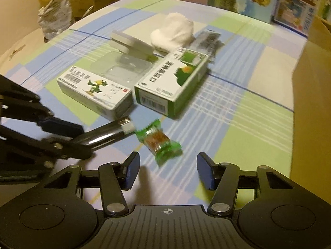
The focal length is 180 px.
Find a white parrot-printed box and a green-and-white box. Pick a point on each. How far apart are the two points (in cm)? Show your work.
White parrot-printed box: pixel (94, 91), depth ≈ 21.1 cm
Green-and-white box: pixel (170, 84), depth ≈ 21.3 cm
Gap across the image ≈ 9.6 cm
Depth gap = 21.3 - 21.1 = 0.2 cm
Total distance = √(gap across the image² + depth gap²) = √(9.6² + 0.2²) = 9.6 cm
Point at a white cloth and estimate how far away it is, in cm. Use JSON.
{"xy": [173, 31], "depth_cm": 29.2}
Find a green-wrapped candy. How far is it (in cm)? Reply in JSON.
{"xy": [159, 142], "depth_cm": 17.7}
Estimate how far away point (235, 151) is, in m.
0.186
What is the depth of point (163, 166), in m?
0.177
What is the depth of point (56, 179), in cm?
7.0
